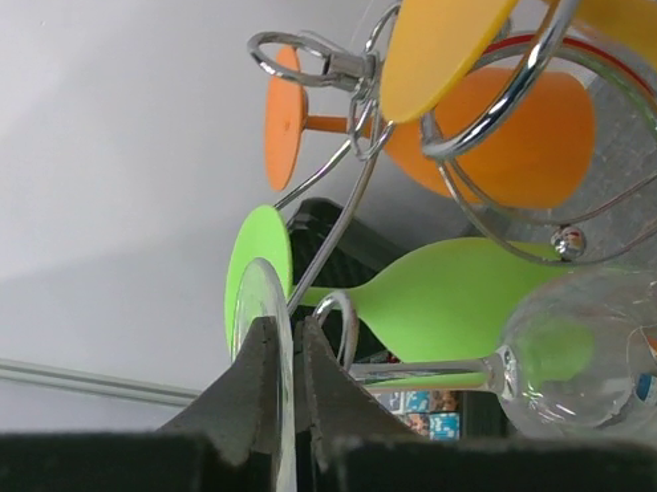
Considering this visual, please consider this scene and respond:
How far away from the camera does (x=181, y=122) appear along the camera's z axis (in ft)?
2.156

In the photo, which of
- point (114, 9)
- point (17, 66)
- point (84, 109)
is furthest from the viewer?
point (84, 109)

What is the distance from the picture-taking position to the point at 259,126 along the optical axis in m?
0.666

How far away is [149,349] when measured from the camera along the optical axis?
99.8 centimetres

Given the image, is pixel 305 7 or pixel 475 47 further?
pixel 305 7

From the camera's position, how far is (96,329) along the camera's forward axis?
94.5cm

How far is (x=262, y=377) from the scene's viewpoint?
9.9 cm

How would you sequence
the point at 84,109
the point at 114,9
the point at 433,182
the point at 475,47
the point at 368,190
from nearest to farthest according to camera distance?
the point at 475,47 < the point at 433,182 < the point at 114,9 < the point at 84,109 < the point at 368,190

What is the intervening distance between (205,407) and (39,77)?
0.633m

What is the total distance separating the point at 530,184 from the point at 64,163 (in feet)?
1.890

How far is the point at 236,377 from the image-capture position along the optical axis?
0.100m

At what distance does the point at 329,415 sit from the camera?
83 millimetres

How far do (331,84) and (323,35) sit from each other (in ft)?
1.347

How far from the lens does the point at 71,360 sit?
3.309 ft

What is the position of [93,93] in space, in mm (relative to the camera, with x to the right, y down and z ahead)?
(-260, -169, 624)

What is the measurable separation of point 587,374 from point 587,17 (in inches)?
3.84

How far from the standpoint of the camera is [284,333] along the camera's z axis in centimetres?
12.8

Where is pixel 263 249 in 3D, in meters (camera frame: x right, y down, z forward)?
(-0.028, 0.002, 0.249)

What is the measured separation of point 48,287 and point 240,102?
457 mm

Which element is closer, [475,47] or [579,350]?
[475,47]

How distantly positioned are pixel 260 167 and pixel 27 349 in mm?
592

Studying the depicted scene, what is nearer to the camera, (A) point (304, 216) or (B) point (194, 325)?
(A) point (304, 216)

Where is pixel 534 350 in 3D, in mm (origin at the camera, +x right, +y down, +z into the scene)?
(61, 31, 173)
